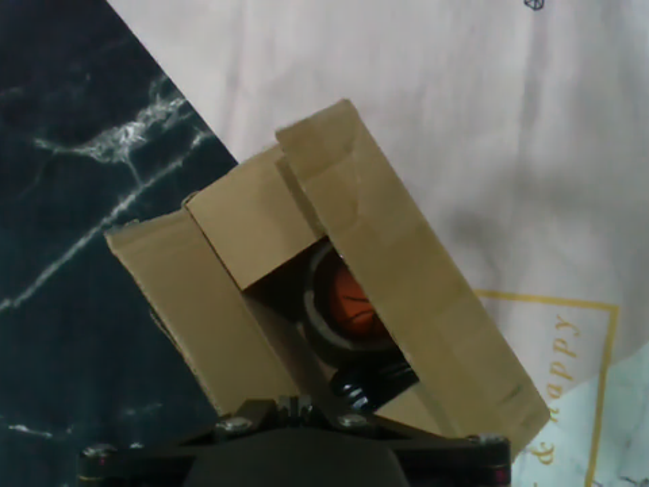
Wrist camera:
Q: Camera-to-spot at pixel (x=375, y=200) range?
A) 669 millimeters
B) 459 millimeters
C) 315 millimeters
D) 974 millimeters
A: C
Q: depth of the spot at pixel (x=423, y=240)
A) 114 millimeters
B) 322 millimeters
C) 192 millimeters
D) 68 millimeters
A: B
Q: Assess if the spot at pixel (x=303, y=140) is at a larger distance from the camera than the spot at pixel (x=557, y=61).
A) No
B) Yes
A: A
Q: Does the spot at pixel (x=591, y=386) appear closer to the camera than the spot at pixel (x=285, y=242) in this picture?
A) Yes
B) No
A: B
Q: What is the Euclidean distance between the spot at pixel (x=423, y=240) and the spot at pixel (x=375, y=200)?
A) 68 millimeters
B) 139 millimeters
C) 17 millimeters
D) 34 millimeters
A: D
